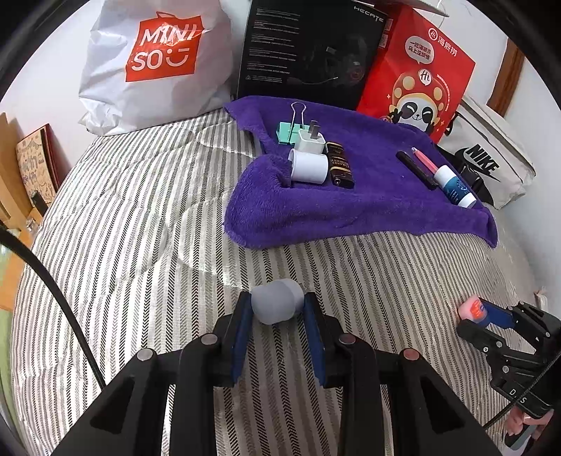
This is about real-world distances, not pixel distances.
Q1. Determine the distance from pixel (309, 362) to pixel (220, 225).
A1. I get 112 millimeters.

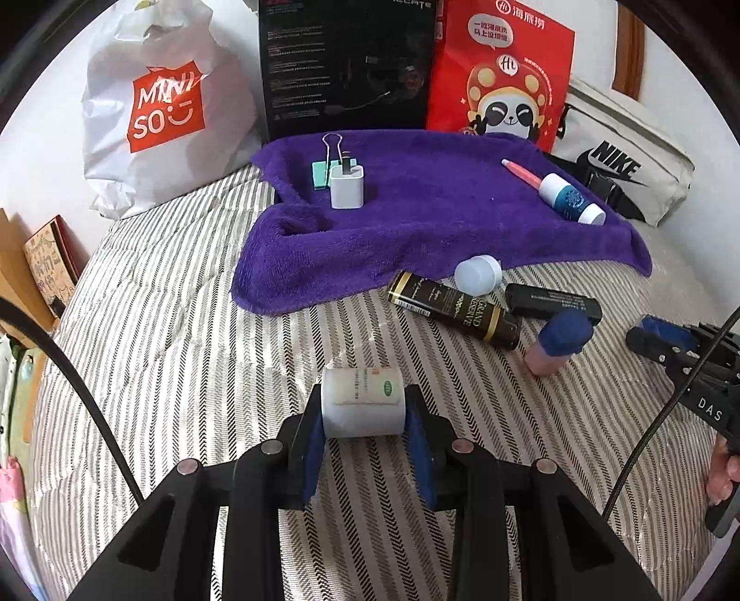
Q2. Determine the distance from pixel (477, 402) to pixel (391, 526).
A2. I get 70 millimeters.

